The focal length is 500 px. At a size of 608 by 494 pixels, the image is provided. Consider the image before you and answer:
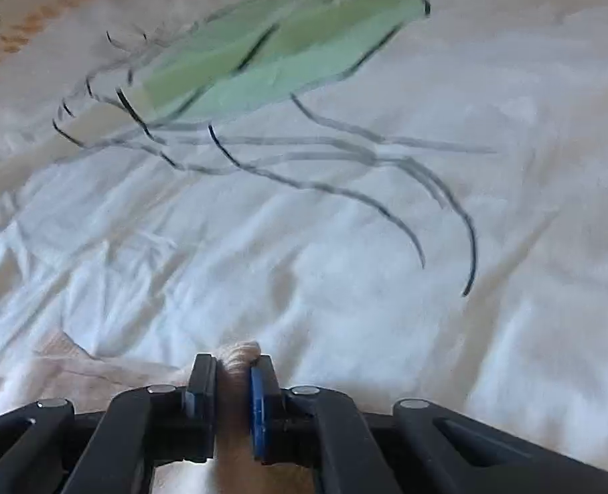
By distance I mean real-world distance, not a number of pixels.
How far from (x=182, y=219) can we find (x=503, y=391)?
0.552ft

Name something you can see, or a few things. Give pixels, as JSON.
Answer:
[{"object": "cream garment", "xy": [240, 352]}]

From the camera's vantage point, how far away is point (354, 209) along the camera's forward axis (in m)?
0.221

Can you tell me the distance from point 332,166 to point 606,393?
0.162 meters

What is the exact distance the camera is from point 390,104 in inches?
10.59

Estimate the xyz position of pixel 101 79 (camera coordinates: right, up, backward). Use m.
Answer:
(-0.174, 0.149, -0.396)

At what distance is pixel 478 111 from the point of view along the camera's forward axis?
249 millimetres

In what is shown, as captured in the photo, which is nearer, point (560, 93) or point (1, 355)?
point (1, 355)

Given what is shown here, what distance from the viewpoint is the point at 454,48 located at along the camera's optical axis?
11.81 inches

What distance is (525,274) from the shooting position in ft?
0.589

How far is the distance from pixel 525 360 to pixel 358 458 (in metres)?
0.107

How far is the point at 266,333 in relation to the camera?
0.184 metres

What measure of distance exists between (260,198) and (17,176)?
0.195 meters

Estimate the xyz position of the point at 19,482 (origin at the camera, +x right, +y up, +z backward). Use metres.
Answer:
(-0.039, -0.034, -0.057)

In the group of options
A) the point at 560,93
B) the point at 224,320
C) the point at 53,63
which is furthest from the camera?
the point at 53,63

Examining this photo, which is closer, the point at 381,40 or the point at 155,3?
the point at 381,40

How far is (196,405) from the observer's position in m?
0.100

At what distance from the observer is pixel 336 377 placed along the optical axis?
164 millimetres
